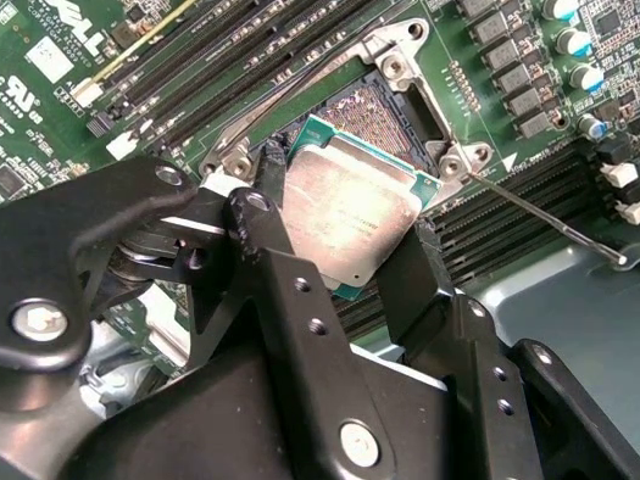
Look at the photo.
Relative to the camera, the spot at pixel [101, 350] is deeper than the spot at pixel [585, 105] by 8.1cm.
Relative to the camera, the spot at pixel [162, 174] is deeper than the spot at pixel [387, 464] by 4.0cm.
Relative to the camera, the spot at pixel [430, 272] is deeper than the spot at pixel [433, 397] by 4.0cm.
